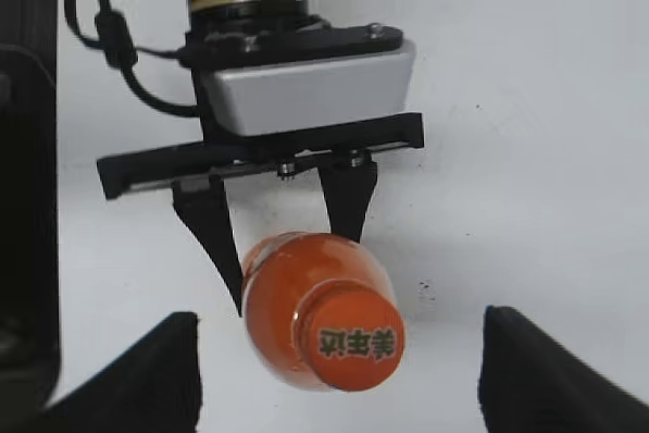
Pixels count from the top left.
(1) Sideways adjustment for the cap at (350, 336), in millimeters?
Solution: right: 2 mm
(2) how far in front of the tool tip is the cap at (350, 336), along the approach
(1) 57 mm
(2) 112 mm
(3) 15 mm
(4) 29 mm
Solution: (4) 29 mm
